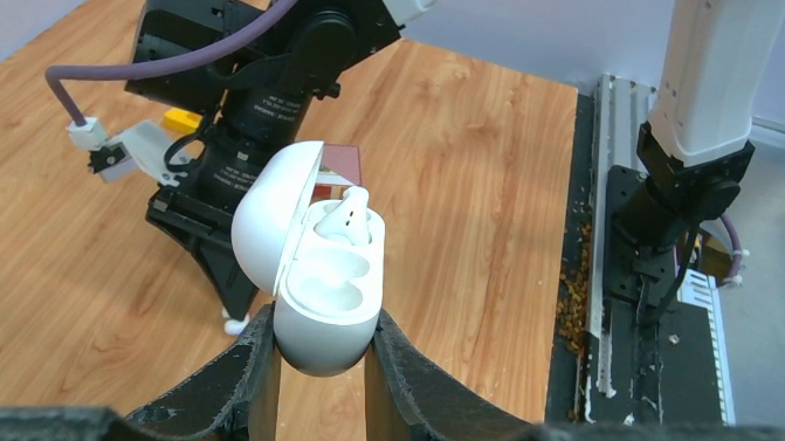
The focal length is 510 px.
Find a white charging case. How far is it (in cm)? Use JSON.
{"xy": [318, 274], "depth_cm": 11.5}
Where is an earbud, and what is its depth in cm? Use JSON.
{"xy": [343, 227], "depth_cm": 13.1}
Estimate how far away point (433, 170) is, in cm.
58.8
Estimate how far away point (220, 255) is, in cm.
39.5
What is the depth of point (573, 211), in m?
0.58
